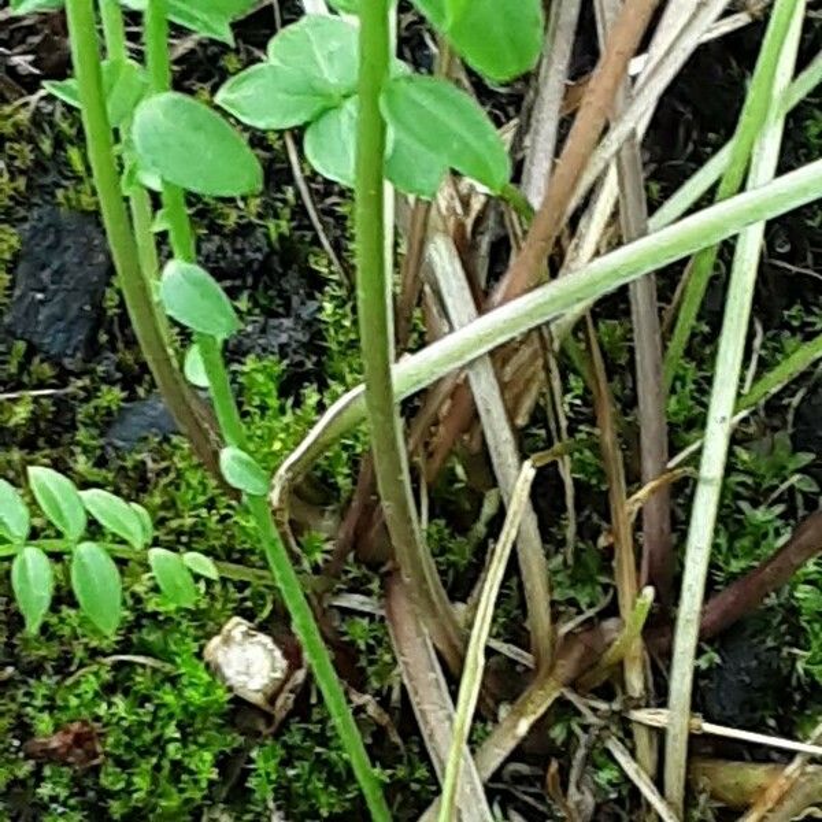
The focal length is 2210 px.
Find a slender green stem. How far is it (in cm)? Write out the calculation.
Pixel: (234, 439)
Opposite edges: (152, 0), (371, 815)
Apparent size = √((371 − 152)² + (815 − 0)²) = 844 px
Real size ≈ 9.2 cm
Distance from the camera = focal length × real size / apparent size = 2210 × 9.2 / 844 = 24.1 cm
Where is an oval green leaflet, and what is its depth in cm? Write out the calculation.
Pixel: (193, 147)
Opposite edges: (136, 111), (260, 188)
Apparent size = √((260 − 136)² + (188 − 111)²) = 146 px
Real size ≈ 1.3 cm
Distance from the camera = focal length × real size / apparent size = 2210 × 1.3 / 146 = 19.7 cm
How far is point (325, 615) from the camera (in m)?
0.288
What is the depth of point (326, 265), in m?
0.315
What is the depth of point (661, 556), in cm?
28.0
